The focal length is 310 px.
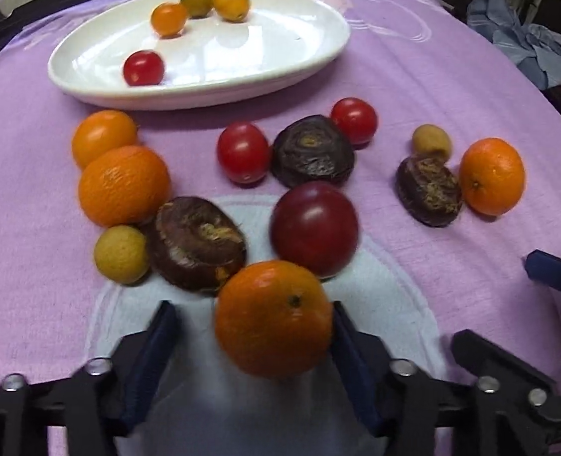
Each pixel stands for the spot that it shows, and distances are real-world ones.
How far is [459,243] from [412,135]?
0.07m

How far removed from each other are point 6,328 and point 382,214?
0.672ft

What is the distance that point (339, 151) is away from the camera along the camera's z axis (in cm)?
14.9

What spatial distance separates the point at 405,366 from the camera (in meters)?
0.08

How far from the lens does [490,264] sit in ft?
0.48

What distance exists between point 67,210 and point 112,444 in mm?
135

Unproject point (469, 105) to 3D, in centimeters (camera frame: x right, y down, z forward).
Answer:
(17.4, -11.0, 22.4)

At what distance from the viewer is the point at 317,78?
0.22 meters

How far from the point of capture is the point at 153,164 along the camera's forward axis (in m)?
0.12

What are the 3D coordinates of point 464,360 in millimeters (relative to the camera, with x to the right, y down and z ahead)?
(79, 54, 103)

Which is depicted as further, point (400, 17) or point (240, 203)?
point (400, 17)

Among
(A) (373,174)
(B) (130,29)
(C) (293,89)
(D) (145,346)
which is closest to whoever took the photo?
(D) (145,346)

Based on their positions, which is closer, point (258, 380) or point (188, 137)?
point (258, 380)

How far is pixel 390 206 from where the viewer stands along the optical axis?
15.9 centimetres

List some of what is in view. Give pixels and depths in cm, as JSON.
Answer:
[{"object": "white oval plate", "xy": [304, 49], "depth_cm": 23.3}, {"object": "small orange", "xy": [273, 317], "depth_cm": 9.3}, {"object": "dark red plum", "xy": [315, 228], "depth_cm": 11.2}]

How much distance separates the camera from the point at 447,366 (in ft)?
0.38

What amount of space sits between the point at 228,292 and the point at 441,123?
0.673 ft

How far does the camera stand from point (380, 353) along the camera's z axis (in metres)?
0.09
